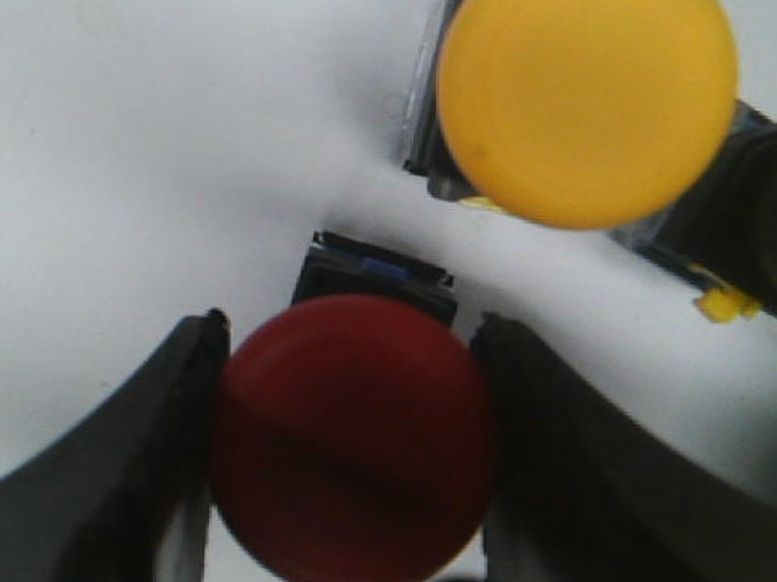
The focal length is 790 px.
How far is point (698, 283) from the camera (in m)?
0.165
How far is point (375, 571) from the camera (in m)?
0.101
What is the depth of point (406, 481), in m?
0.102
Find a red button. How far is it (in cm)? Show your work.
Position in the image: (353, 446)
Endpoints: (213, 434), (492, 457)
Size in the image = sqrt((492 - 213)^2 + (457 - 434)^2) = 280 px
True size ≈ 3.7 cm
Depth = focal length * true size / size in the image = 790 * 3.7 / 280 = 10.4 cm
